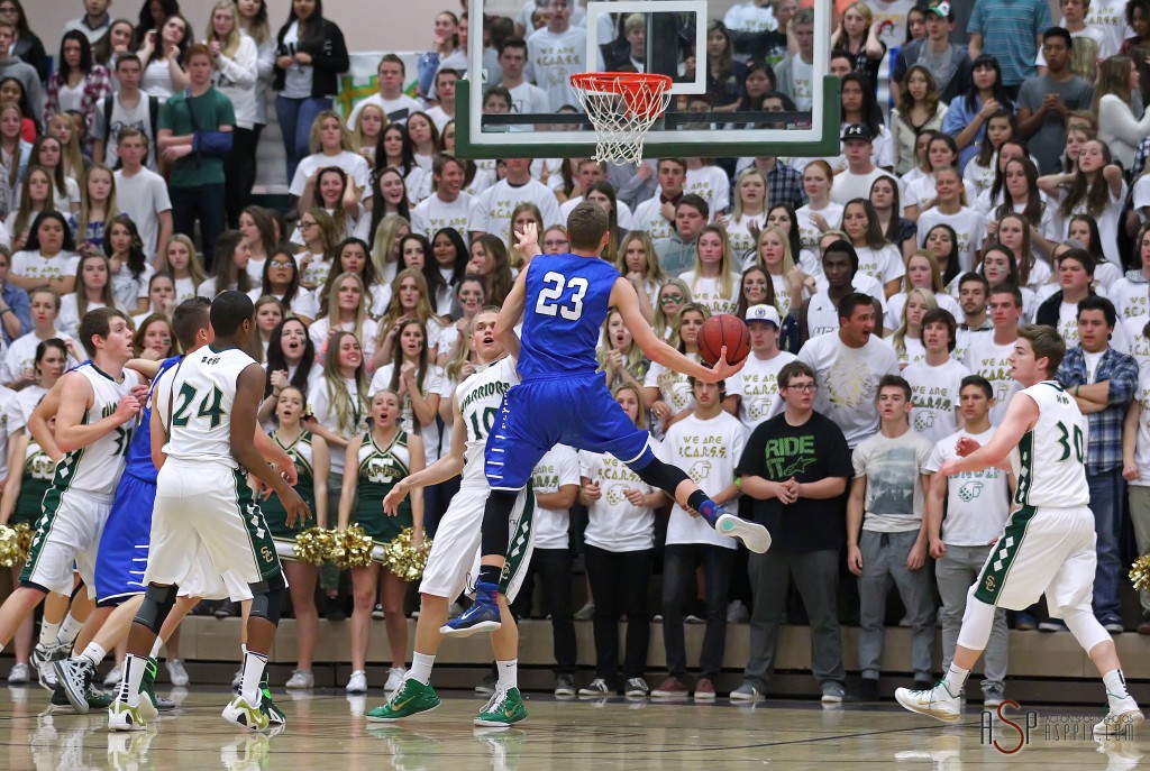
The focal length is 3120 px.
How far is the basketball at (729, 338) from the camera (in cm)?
1643.7
